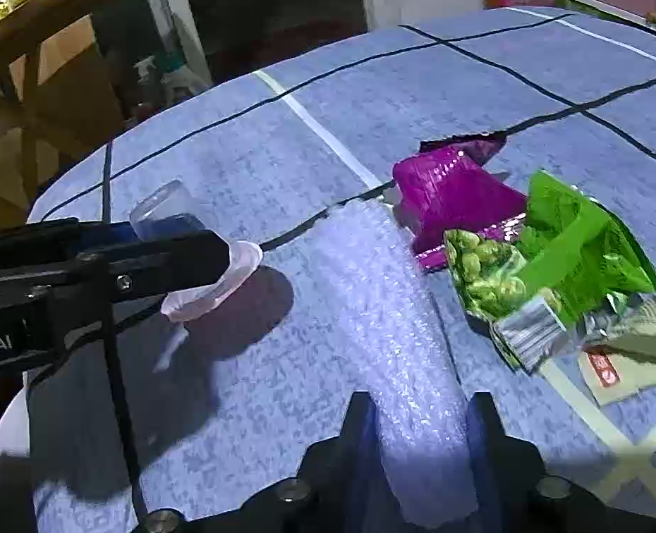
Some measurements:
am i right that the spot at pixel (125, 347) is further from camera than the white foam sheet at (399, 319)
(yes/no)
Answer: yes
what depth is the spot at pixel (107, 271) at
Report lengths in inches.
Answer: 4.7 inches from the camera.
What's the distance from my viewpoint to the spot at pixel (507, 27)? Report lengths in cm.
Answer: That's 37.1 centimetres.
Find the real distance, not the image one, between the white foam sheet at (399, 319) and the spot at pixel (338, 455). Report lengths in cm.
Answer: About 4.8 centimetres apart.
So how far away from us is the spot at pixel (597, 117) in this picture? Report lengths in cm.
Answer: It's roughly 23.1 centimetres from the lens.
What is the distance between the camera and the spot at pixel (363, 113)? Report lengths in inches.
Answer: That's 11.0 inches.
